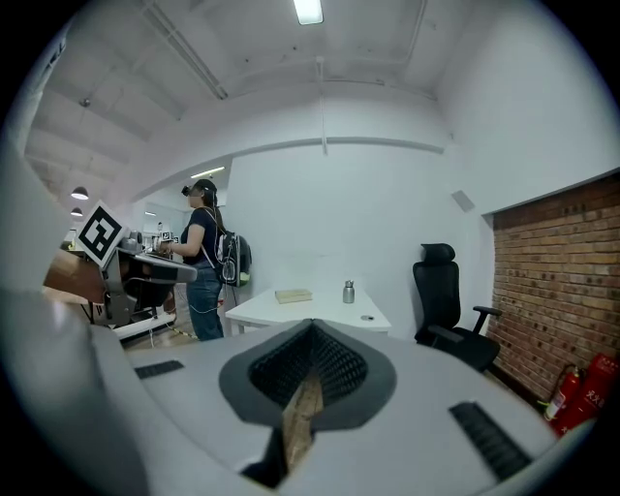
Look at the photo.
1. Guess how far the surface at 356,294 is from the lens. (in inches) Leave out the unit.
43.6
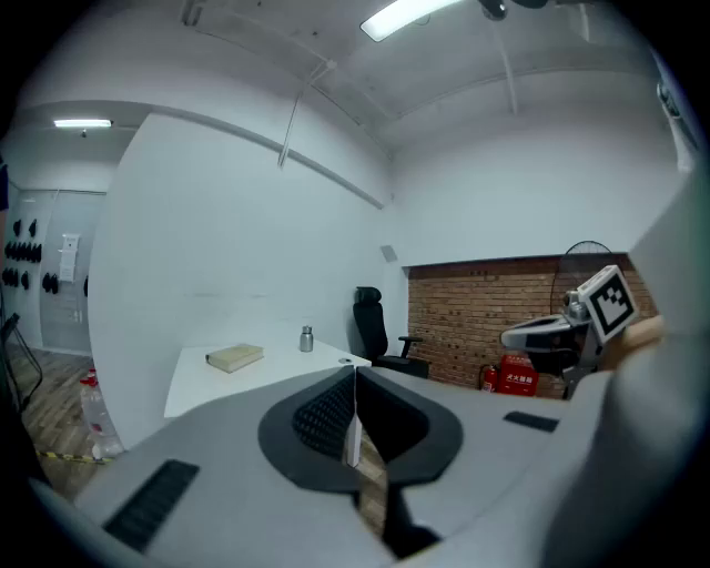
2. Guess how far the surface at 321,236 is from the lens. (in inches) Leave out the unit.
52.8
